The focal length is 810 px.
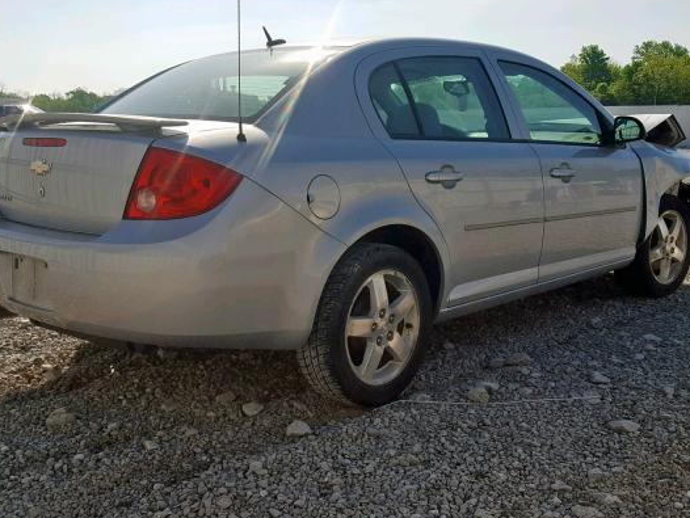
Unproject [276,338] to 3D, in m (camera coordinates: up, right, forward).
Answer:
(-0.31, -0.26, 3.11)

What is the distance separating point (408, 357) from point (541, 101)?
1.83 m

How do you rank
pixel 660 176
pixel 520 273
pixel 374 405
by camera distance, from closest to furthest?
1. pixel 374 405
2. pixel 520 273
3. pixel 660 176

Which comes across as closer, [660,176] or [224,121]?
[224,121]

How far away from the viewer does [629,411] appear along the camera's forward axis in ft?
11.3

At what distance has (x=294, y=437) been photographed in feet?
10.4

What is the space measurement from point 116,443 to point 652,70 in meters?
54.7

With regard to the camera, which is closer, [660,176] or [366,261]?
[366,261]

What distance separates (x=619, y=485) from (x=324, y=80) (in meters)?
1.91

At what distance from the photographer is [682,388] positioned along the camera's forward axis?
3.73 metres

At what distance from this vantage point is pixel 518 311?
5.15 metres

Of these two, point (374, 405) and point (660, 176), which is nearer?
point (374, 405)

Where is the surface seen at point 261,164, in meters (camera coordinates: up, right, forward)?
(0.35, -0.31, 2.98)

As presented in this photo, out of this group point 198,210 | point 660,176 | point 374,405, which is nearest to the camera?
point 198,210

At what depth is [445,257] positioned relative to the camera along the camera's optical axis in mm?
3694

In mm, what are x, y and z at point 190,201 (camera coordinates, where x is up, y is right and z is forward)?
(206, -550, 2881)

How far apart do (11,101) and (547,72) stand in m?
49.5

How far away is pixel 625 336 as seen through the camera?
15.1 ft

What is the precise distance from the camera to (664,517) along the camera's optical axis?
8.43 feet

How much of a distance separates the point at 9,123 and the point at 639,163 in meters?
3.65

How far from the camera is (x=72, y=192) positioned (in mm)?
3113

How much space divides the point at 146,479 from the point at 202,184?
105 cm

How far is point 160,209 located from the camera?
2.90 metres
